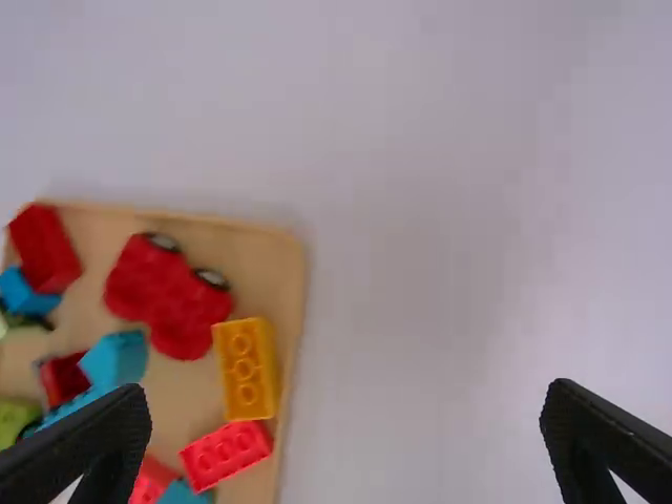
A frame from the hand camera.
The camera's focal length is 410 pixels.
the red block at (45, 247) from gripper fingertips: 32.5 centimeters
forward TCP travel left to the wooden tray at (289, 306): 16.8 centimeters
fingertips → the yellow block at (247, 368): 18.9 centimeters
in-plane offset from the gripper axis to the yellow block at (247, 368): 6.5 centimeters to the left; 11.1 centimeters down
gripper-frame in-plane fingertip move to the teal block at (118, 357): 15.6 centimeters to the left; 11.3 centimeters down
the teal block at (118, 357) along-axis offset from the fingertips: 15.0 centimeters
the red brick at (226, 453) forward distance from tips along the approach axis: 12.1 centimeters
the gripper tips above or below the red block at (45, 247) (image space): below
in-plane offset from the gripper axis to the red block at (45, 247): 23.4 centimeters to the left; 6.0 centimeters down
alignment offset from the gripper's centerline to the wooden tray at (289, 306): 3.9 centimeters to the left; 8.2 centimeters down
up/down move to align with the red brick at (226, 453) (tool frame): 17.1 centimeters down
